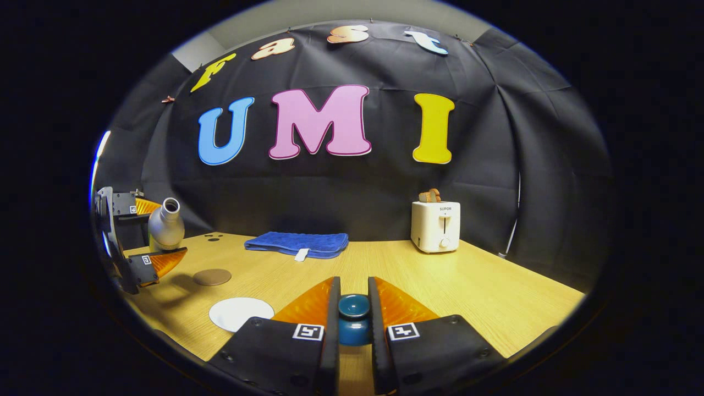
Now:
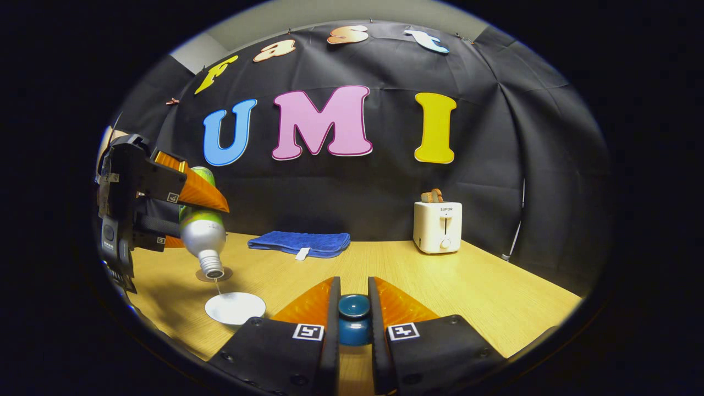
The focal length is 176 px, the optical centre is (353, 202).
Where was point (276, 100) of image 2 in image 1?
[274, 98]
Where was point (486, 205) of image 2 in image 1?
[483, 205]
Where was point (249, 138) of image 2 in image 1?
[246, 136]
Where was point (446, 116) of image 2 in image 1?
[444, 117]
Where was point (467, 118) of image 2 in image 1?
[464, 119]
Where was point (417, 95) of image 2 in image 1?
[416, 96]
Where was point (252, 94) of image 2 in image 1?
[250, 92]
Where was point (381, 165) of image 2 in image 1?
[380, 165]
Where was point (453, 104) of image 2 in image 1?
[451, 105]
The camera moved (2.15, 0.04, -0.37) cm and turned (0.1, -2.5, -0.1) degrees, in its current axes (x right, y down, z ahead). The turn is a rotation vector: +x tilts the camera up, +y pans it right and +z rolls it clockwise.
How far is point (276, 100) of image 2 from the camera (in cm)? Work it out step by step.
Match in image 1: (274, 98)
Lens distortion: too large to triangulate
Estimated depth: about 53.5 cm
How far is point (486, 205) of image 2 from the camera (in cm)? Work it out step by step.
Match in image 1: (483, 205)
Lens distortion: too large to triangulate
Estimated depth: about 53.5 cm
